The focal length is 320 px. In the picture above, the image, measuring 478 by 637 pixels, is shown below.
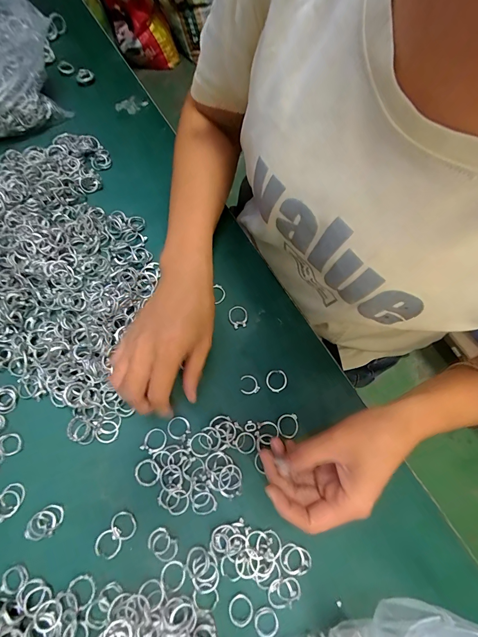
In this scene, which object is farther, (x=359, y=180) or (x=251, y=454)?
(x=251, y=454)

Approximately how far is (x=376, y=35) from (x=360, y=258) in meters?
0.117

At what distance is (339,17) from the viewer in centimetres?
17.5

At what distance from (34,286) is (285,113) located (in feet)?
1.010

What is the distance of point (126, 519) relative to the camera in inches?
11.32

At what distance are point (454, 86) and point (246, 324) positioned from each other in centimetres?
25.4

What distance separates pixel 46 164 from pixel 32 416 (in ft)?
1.015

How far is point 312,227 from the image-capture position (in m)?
0.229

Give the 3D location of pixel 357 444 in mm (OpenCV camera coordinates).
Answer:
(86, 92, 233)

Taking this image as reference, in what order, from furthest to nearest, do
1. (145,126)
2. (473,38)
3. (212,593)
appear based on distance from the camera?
1. (145,126)
2. (212,593)
3. (473,38)

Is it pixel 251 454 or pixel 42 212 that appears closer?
pixel 251 454

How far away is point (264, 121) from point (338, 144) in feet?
0.189

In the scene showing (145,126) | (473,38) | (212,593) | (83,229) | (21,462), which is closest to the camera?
(473,38)

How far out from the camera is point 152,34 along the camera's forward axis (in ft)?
5.145

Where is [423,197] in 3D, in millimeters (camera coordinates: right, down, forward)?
(104, -68, 181)

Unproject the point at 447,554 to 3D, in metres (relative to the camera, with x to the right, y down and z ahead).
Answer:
(0.194, 0.220, 0.299)

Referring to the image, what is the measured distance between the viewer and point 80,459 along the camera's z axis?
0.307 meters

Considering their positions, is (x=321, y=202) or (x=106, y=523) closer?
(x=321, y=202)

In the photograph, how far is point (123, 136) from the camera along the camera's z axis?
0.447m

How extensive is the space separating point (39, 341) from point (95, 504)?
168 millimetres

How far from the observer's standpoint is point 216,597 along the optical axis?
27.1cm

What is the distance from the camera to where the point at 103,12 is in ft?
5.112

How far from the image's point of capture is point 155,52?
5.413 feet
